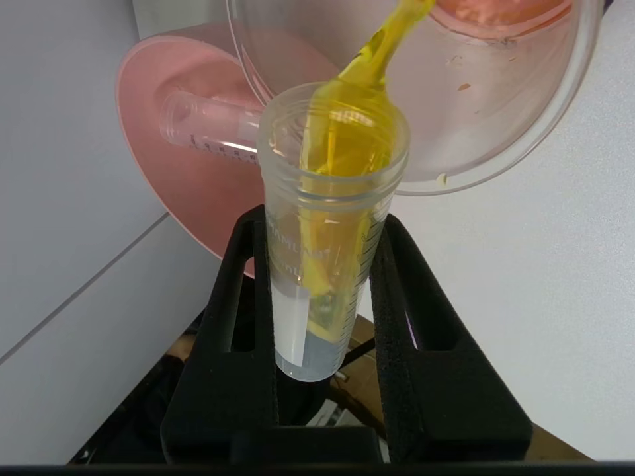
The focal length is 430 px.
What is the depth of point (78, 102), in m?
0.283
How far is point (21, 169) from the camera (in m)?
0.271
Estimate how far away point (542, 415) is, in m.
0.324
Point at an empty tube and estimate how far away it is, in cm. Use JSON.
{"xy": [204, 128], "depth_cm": 23.8}
